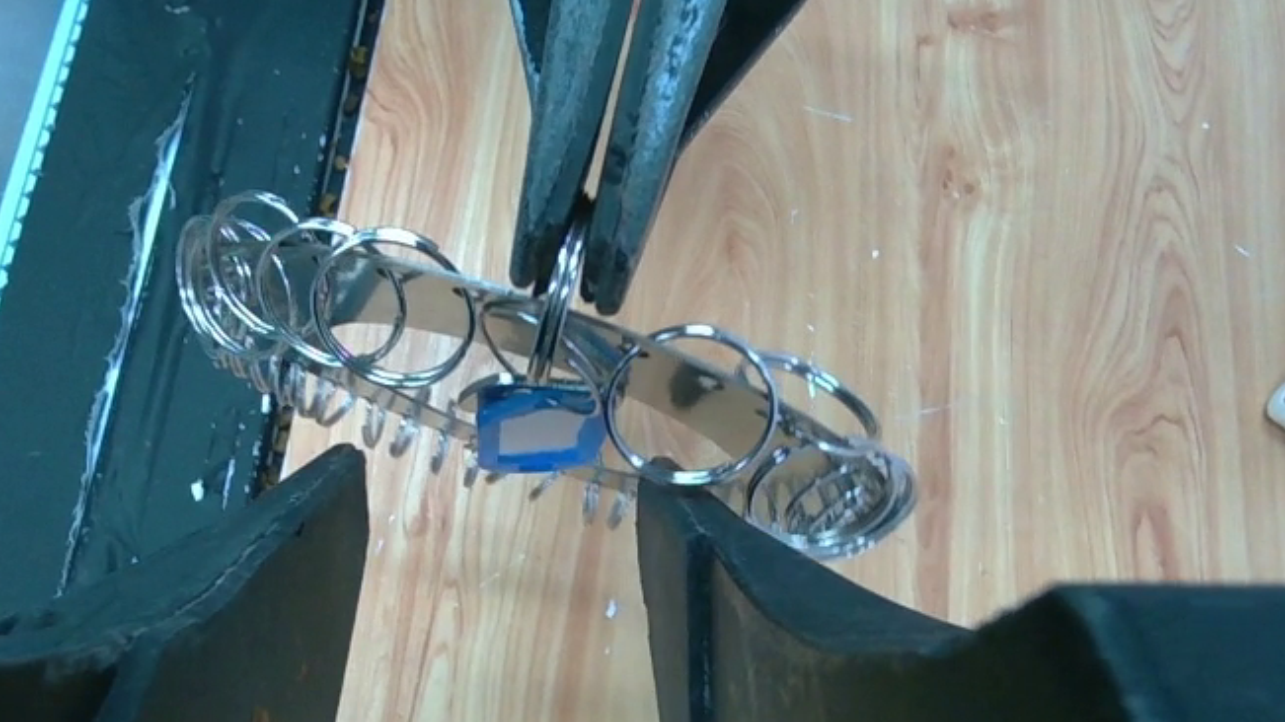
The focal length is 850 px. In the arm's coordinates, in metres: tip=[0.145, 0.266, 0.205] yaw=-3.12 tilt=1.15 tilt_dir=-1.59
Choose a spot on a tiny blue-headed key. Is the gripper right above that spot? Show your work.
Tiny blue-headed key: pixel (539, 423)
Spot straight below the gripper: (500, 472)
Error right in the picture ≈ 0.007 m
Error up in the picture ≈ 0.009 m
Picture right, in the arm's axes = (cos(yaw), sin(yaw)) = (cos(-3.12), sin(-3.12)) = (-1.000, -0.022)
Picture up, in the arm's axes = (-sin(yaw), cos(yaw)) = (0.022, -1.000)
Move = error right × picture right + error up × picture up = 0.007 × (-1.000, -0.022) + 0.009 × (0.022, -1.000) = (-0.007, -0.009) m
Target = tip + move = (0.145, 0.266) + (-0.007, -0.009) = (0.138, 0.257) m
Length of the move = √((-0.007)² + (-0.009)²) = 0.011 m
Lined up (within 0.02 m)? 0.011 < 0.02, so yes
